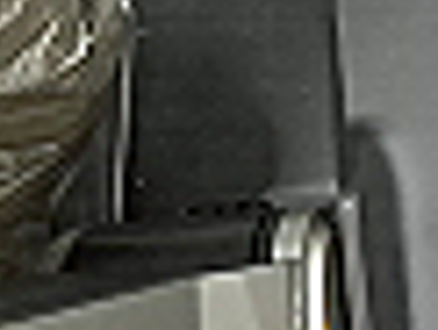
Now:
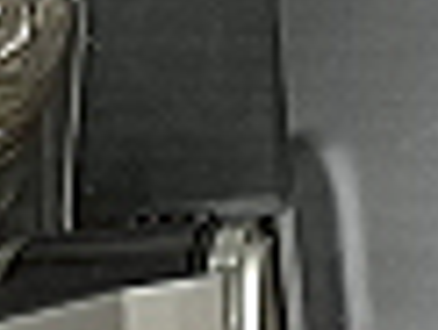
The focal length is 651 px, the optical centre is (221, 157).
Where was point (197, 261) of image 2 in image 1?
[261, 249]
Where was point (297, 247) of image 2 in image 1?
[361, 237]
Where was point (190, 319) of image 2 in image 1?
[263, 305]
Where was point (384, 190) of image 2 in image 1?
out of view
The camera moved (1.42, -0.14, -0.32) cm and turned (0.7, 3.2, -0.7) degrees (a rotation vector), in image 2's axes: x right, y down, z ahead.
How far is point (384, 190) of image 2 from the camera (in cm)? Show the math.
In image 1: out of view, so can't triangulate
Estimated depth: about 40.6 cm
